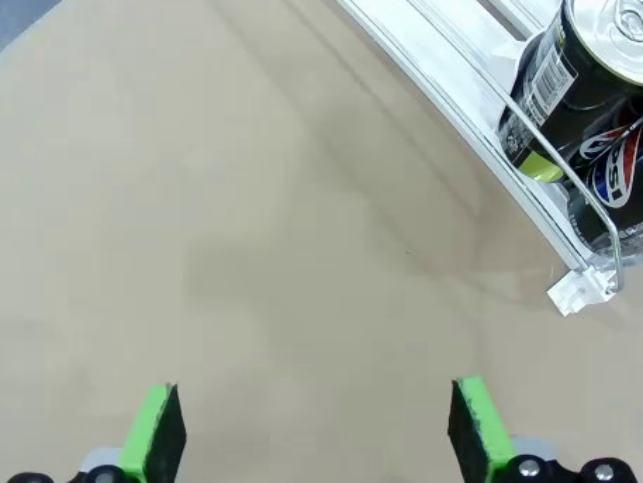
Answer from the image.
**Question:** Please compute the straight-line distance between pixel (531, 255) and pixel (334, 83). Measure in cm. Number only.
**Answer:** 14.7

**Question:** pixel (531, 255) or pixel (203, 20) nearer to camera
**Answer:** pixel (531, 255)

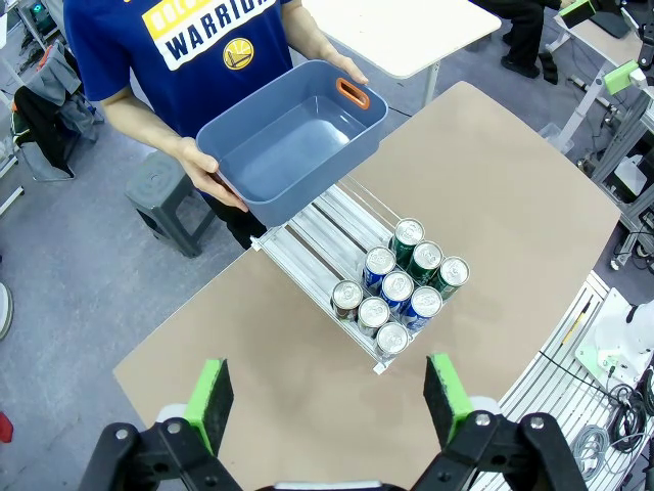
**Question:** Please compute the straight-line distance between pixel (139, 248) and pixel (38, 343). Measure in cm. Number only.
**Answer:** 87.0

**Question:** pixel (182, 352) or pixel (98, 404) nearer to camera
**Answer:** pixel (182, 352)

